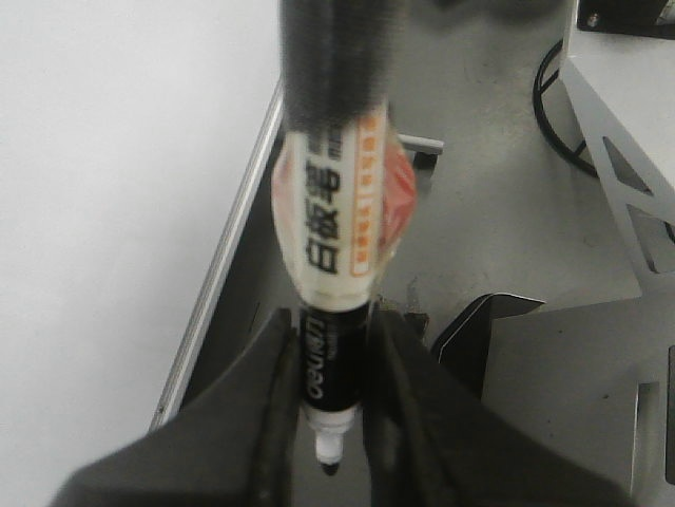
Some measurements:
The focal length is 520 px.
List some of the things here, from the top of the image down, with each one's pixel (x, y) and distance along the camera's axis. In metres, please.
1. black cable: [540, 87], 1.310 m
2. white metal frame: [619, 88], 0.385 m

